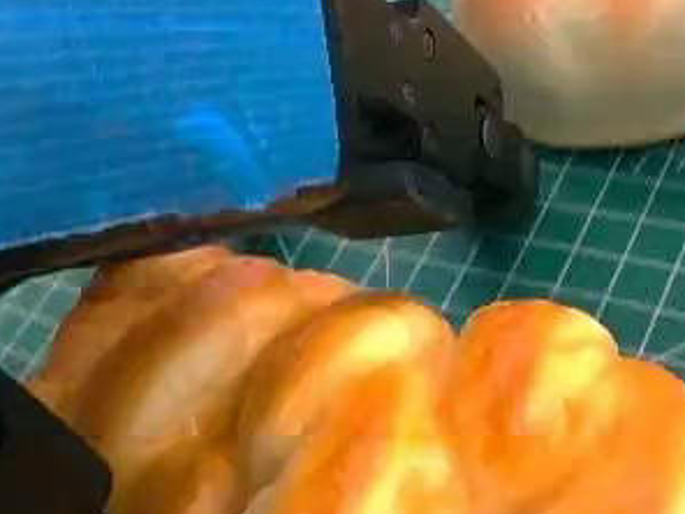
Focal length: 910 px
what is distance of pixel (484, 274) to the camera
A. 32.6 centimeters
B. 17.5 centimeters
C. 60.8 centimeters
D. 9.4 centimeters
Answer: B.
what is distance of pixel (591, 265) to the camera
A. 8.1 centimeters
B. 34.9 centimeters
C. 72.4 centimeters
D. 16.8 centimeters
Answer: D.
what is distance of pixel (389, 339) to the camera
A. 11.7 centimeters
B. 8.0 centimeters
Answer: A.
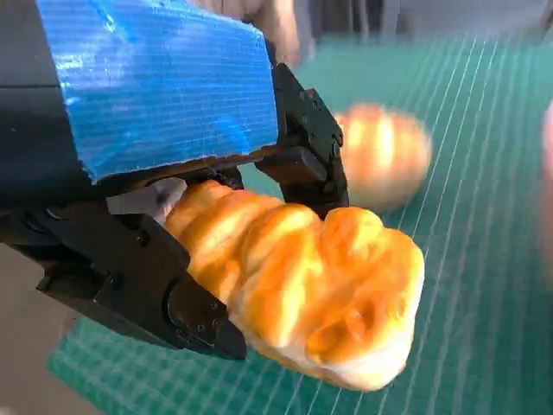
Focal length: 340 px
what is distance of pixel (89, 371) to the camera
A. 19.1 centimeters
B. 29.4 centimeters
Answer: A.
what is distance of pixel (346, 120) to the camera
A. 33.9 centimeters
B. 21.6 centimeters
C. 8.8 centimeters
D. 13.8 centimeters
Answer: B.
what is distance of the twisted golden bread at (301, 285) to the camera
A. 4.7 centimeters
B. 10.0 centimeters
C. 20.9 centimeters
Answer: B.
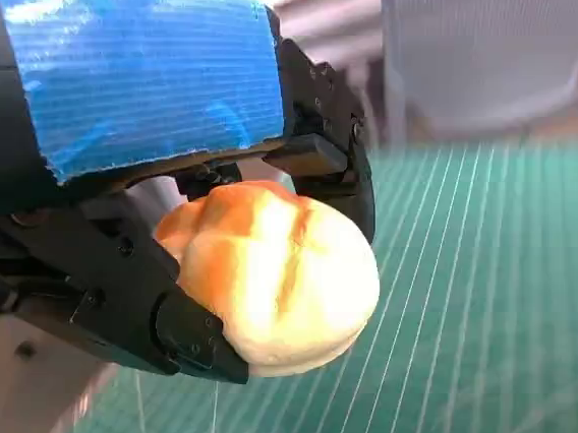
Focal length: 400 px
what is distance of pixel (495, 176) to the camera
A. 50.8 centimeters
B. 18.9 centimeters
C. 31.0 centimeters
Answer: C.
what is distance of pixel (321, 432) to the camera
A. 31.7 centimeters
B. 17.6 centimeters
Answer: B.
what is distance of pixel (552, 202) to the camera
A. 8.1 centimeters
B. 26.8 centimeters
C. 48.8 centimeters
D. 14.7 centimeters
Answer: B.
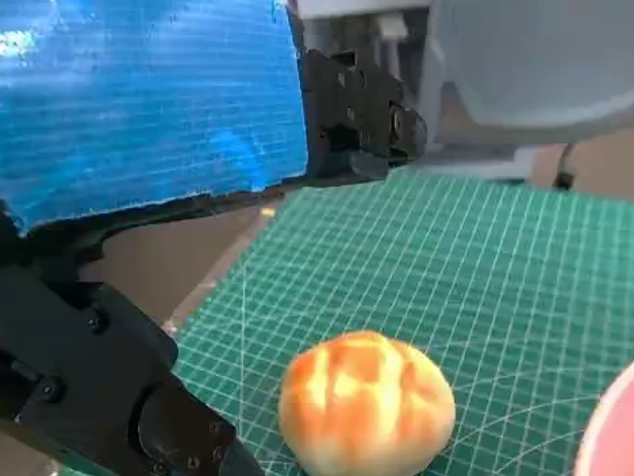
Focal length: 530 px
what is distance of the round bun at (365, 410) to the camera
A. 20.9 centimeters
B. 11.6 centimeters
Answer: A.
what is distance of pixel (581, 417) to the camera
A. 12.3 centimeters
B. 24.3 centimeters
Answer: B.
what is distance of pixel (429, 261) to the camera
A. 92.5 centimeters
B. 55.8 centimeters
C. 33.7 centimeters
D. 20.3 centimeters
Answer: C.
